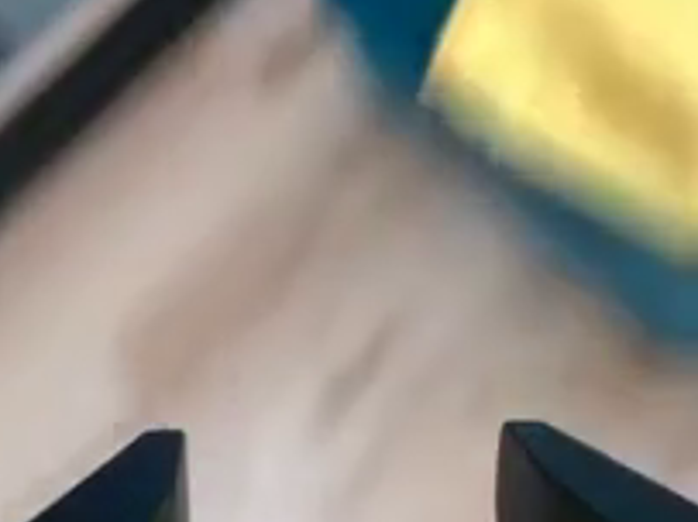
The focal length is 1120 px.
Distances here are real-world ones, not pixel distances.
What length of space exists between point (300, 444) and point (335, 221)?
0.08m

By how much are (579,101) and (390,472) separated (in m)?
0.14

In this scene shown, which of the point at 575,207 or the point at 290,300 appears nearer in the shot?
the point at 575,207

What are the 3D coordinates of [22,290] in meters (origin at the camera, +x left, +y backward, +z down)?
(0.124, -0.409, 0.011)

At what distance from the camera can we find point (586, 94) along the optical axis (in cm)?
34.2

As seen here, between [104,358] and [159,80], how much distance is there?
115 mm

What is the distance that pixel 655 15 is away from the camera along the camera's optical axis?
1.098ft

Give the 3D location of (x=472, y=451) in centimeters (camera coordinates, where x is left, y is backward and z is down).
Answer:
(-4.0, -37.7, 6.4)

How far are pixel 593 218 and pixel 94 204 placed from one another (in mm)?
185

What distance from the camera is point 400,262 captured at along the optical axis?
15.87 inches

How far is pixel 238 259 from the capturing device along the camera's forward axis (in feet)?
1.34

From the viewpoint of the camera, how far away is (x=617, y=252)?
13.72 inches

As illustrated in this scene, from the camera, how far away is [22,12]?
4.846ft

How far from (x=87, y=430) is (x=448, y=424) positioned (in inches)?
4.97

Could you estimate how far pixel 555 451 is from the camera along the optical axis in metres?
0.10

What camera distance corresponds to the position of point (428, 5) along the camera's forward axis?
40.8 cm

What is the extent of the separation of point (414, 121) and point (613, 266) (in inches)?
3.43

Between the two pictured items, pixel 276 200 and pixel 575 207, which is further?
pixel 276 200

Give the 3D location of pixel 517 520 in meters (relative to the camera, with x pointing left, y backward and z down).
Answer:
(-0.015, -0.100, 0.023)

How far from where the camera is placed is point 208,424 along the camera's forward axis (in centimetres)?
38.6
